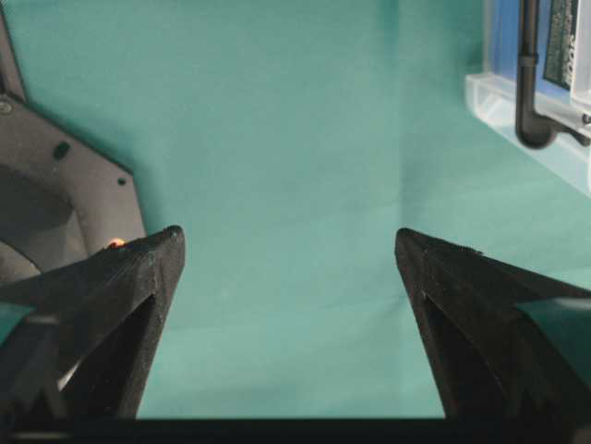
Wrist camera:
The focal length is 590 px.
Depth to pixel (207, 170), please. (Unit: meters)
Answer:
0.400 meters
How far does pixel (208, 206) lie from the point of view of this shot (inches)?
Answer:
16.2 inches
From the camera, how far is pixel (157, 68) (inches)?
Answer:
14.4 inches
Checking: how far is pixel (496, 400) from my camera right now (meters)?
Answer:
0.123 meters
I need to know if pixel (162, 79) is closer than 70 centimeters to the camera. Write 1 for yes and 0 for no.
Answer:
1
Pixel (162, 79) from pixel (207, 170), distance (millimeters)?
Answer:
67 millimeters
